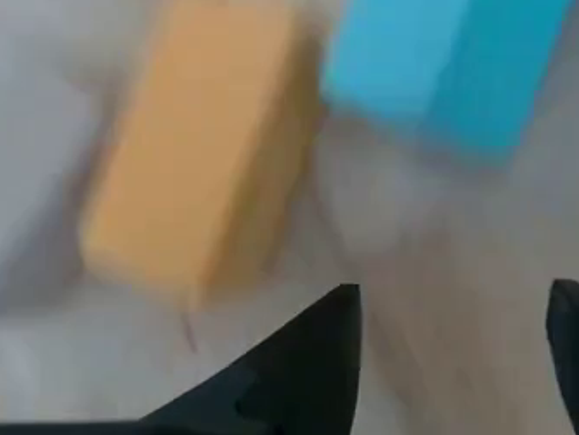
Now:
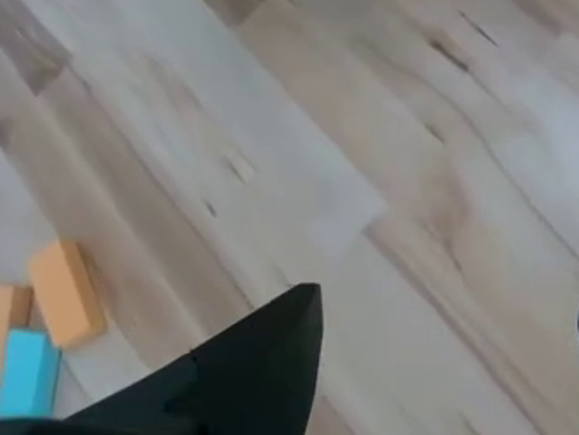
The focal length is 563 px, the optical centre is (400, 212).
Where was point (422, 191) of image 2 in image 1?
out of view
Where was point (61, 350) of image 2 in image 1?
out of view
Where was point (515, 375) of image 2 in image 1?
out of view
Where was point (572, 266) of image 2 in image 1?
out of view
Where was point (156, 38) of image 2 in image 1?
out of view
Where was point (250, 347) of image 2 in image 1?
on the gripper
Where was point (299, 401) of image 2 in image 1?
on the gripper
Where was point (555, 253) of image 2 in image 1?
out of view
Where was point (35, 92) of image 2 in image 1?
out of view
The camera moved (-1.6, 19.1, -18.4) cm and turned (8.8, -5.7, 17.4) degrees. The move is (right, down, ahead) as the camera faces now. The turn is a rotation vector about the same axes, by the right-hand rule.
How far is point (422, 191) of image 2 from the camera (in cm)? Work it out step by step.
Match in image 1: out of view, so can't triangulate
Depth by eye ≈ 30.2 cm
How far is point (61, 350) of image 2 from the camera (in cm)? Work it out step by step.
Match in image 1: out of view, so can't triangulate
Depth by eye ≈ 35.4 cm
